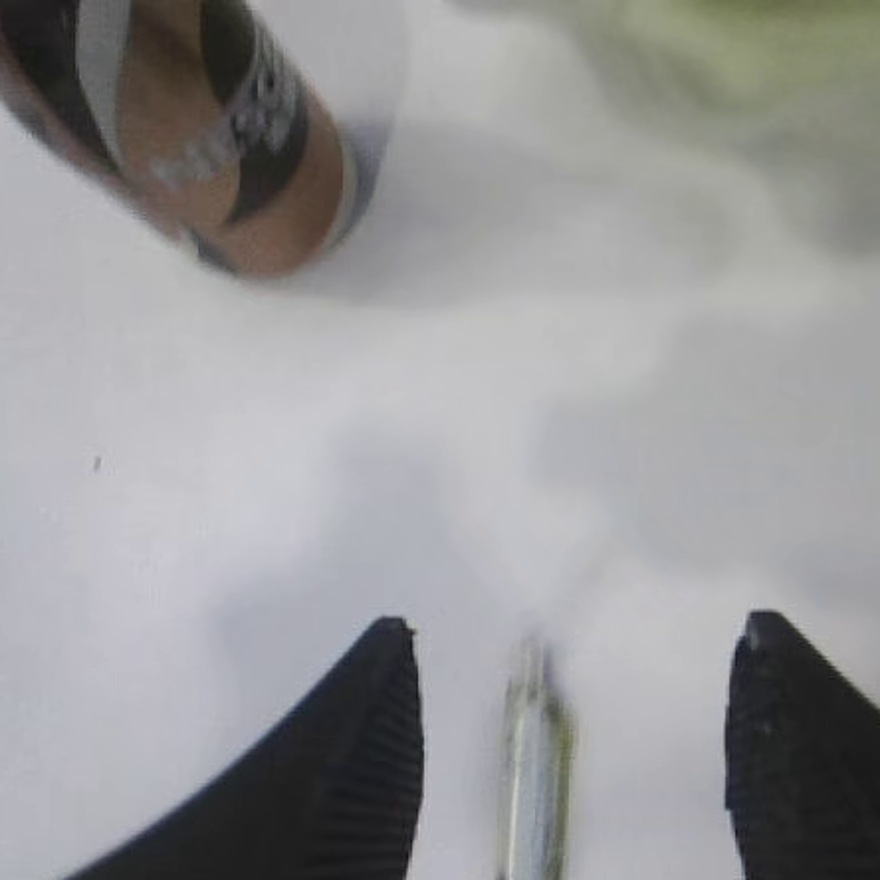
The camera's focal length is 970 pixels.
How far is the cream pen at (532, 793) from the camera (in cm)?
23.2
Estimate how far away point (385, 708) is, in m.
0.10
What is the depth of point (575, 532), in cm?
24.7
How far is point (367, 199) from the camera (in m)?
0.28
